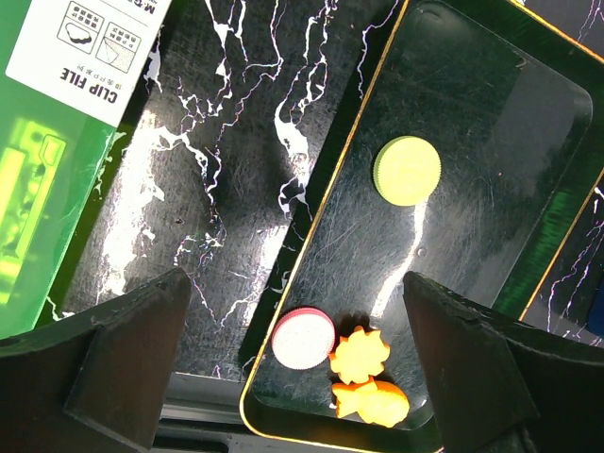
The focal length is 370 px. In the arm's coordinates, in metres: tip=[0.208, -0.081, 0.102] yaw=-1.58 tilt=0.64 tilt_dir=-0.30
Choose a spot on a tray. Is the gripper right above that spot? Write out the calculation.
Tray: at (475, 79)
Going straight down, the gripper lands at: (269, 223)
Offset right in the image ≈ 0.135 m
Offset up in the image ≈ 0.093 m
Image right, in the arm's axes = (cos(yaw), sin(yaw)) = (cos(-1.58), sin(-1.58)) = (-0.009, -1.000)
Image up, in the arm's axes = (-sin(yaw), cos(yaw)) = (1.000, -0.009)
Move = offset right × image right + offset up × image up = 0.135 × (-0.009, -1.000) + 0.093 × (1.000, -0.009) = (0.092, -0.136) m
Goal = tip + move = (0.208, -0.081) + (0.092, -0.136) = (0.300, -0.217) m
Distance to move = √(0.092² + (-0.136)²) = 0.164 m
Lined up (within 0.02 m)? 0.164 ≥ 0.02, so no
